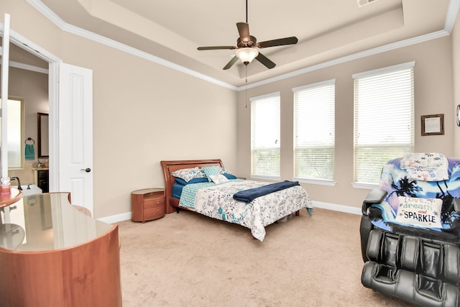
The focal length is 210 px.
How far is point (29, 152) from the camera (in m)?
4.297
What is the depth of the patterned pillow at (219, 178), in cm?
437.1
